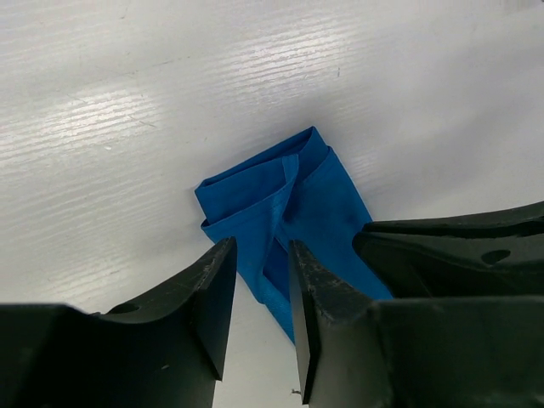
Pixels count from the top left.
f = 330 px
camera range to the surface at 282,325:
22.4cm
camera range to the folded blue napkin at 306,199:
19.6cm
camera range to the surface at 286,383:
24.3cm
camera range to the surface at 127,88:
17.0cm
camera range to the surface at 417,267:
13.9cm
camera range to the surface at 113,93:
16.9cm
